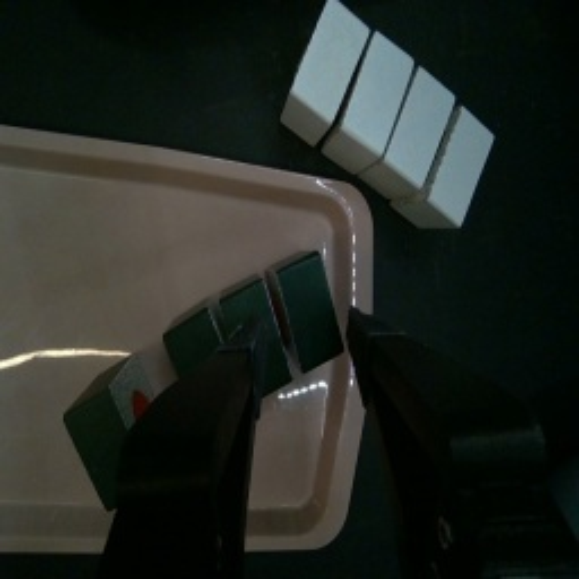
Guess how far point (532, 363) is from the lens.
~20 cm
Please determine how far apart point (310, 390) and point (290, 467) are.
~3 cm
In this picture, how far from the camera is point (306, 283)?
~14 cm
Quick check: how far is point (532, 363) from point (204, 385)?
~19 cm
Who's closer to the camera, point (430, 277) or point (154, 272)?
point (154, 272)
